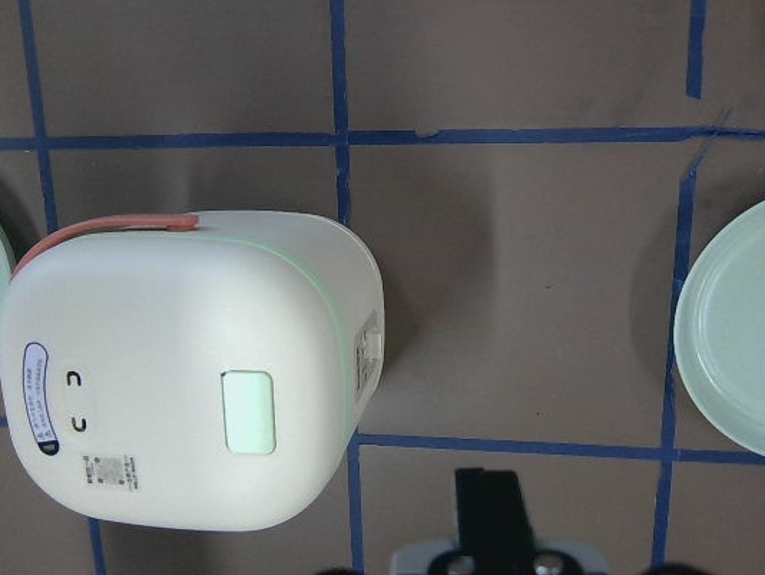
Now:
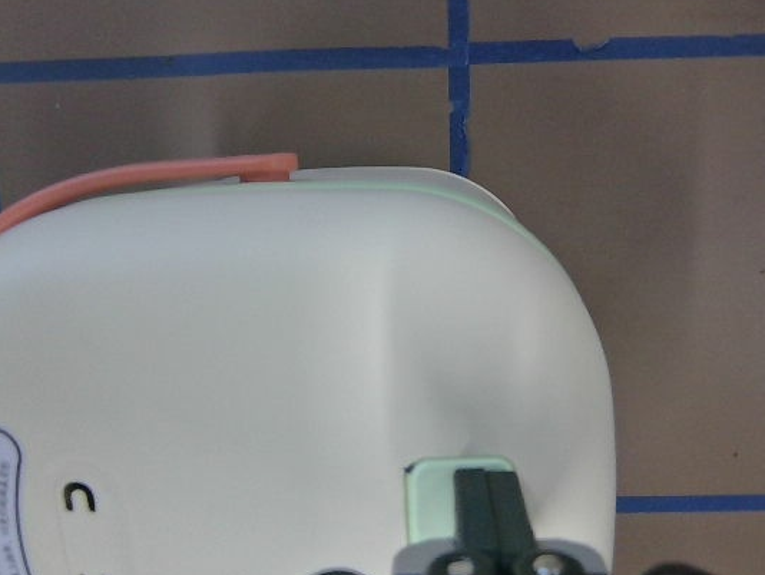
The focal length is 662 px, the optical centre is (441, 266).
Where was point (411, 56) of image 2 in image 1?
[311, 138]
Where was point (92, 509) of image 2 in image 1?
[79, 385]
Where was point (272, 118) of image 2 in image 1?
[225, 175]
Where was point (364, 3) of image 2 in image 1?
[281, 104]
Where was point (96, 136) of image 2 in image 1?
[116, 184]
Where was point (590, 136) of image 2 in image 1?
[428, 193]
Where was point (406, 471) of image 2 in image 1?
[224, 380]
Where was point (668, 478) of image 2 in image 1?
[490, 428]
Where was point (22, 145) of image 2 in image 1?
[71, 188]
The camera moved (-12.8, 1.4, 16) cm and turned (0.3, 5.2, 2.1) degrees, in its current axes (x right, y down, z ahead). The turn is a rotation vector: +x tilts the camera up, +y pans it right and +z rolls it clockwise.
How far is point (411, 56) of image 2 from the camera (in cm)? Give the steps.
Same point in image 1: (311, 138)
Lens distortion: small
Without the rotation = (311, 138) rotated by (-0.3, -5.2, -2.1) degrees = (243, 145)
Parallax in x = 243 - 411 = -168 px
Pixels from centre = 243 - 441 = -198 px
Depth = (focal length * move right - pixels from centre * move ahead) / parallax = (662 * (-12.8) - (-198) * 16) / (-168) = (-8473.6 - (-3168)) / (-168) = -5305.6 / (-168) = 31.6 cm
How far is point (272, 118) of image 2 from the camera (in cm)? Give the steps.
Same point in image 1: (225, 175)
Lens distortion: small
Without the rotation = (225, 175) rotated by (-0.3, -5.2, -2.1) degrees = (153, 185)
Parallax in x = 153 - 272 = -119 px
Pixels from centre = 153 - 441 = -288 px
Depth = (focal length * move right - pixels from centre * move ahead) / parallax = (662 * (-12.8) - (-288) * 16) / (-119) = (-8473.6 - (-4608)) / (-119) = -3865.6 / (-119) = 32.5 cm
